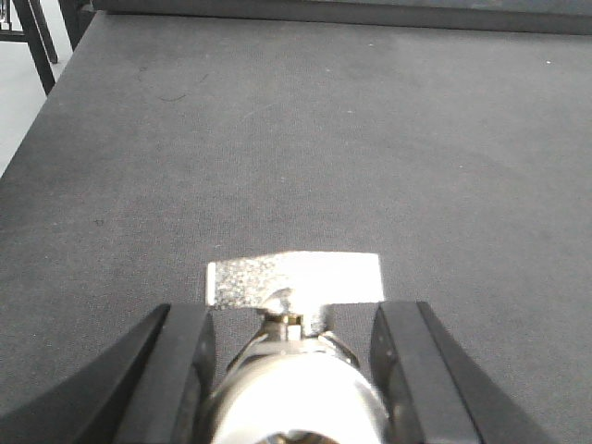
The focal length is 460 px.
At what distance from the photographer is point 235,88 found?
687 millimetres

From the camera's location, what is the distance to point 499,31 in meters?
0.842

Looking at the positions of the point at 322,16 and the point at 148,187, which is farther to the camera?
the point at 322,16

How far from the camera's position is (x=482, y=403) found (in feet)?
0.261

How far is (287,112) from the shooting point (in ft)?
2.134

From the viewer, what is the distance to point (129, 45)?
0.758m

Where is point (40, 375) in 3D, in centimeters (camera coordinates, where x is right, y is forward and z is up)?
(-19.8, 37.2, -14.0)

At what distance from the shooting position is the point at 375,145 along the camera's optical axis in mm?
605

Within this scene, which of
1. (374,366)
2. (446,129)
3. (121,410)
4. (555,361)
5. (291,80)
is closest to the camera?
(121,410)

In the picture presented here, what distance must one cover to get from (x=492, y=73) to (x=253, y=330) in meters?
0.620

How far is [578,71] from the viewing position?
76.6 centimetres

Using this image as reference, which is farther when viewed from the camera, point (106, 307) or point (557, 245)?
point (557, 245)

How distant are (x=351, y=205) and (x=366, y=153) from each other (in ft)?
0.332

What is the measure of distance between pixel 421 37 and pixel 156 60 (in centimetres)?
46.1

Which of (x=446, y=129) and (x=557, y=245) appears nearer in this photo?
(x=557, y=245)

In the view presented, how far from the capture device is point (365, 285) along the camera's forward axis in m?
0.127

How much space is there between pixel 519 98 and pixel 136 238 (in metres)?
0.594

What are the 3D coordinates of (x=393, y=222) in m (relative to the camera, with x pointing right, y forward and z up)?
(0.120, 0.508, -0.023)

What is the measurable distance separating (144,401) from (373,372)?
0.055 meters

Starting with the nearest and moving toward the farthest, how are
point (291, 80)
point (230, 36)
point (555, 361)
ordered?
point (555, 361) → point (291, 80) → point (230, 36)

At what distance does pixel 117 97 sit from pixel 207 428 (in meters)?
0.635

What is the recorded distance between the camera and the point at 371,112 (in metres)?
0.661

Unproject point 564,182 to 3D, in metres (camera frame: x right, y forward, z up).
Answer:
(0.347, 0.572, 0.024)
